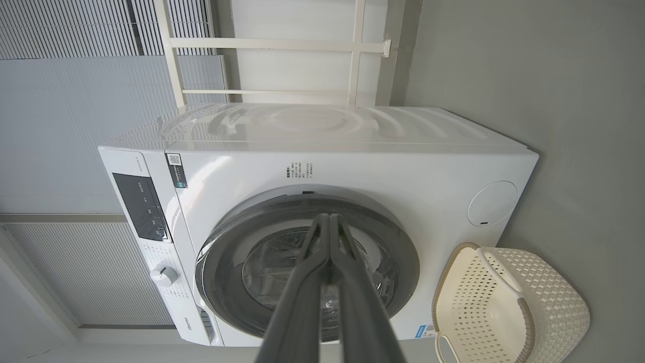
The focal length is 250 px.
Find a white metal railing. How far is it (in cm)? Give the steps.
Pixel: (357, 47)
Endpoints: (165, 53), (388, 53)
Span in the image = 388 - 165 = 223 px
Physical span: about 84.3 cm
Distance = focal length * physical span / span in the image = 250 * 84.3 / 223 = 94.5 cm
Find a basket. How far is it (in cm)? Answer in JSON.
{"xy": [509, 309], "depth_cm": 53.7}
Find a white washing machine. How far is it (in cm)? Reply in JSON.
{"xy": [227, 173], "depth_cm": 42.1}
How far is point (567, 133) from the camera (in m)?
0.38
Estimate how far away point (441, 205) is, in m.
0.46
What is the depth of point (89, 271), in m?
1.51
